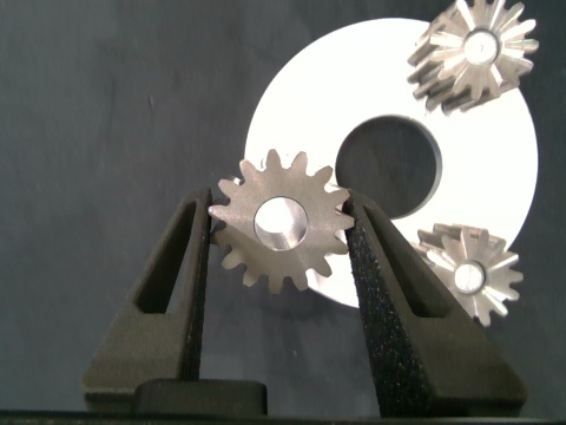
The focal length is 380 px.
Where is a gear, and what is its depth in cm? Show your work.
Pixel: (285, 253)
Edges: (270, 150), (291, 278)
Size in the image = √((291 − 270)² + (278 − 150)²) = 130 px
Physical size ≈ 3.7 cm
Depth = focal length × physical size / size in the image = 380 × 3.7 / 130 = 10.8 cm
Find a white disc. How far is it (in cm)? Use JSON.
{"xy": [341, 86], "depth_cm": 18.1}
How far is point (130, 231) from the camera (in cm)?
19.9
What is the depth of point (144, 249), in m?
0.199
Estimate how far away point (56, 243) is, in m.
0.201
